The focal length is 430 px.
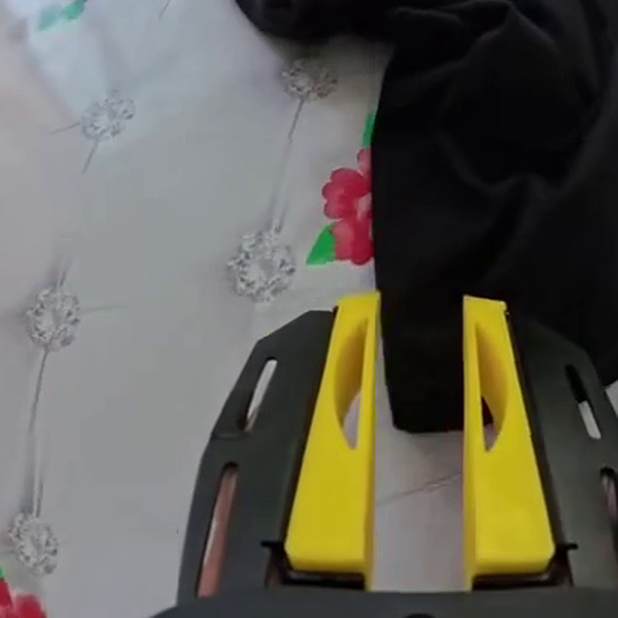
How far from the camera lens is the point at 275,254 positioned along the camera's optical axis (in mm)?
213

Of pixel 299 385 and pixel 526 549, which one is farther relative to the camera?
pixel 299 385

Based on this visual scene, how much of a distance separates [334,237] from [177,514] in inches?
6.00

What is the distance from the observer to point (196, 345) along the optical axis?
0.206 metres

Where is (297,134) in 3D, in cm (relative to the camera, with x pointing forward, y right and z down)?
(22.6, -0.9, -9.4)

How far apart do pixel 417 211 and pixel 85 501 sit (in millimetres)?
219

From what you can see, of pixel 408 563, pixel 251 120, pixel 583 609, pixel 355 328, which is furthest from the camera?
pixel 251 120

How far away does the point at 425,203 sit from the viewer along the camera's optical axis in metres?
0.203

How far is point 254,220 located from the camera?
0.217m

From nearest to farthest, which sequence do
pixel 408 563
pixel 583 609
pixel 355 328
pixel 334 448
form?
1. pixel 583 609
2. pixel 334 448
3. pixel 355 328
4. pixel 408 563

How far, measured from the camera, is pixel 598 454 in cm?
6.6

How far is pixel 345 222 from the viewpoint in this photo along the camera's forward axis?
0.703 feet

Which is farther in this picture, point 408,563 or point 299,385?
point 408,563

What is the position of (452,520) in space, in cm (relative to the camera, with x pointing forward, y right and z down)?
(18.2, 6.3, 10.1)

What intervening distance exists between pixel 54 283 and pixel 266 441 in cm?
18.9

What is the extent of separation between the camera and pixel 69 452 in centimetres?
19.9

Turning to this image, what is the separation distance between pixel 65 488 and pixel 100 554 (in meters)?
0.036

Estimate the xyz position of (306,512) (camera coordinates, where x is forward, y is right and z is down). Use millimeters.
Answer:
(70, -2, 34)

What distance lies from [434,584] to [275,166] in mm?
224

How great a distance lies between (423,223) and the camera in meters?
0.201

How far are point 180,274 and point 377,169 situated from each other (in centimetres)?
11.1

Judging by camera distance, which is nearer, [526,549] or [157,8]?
[526,549]

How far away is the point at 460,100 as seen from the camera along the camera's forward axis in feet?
0.657
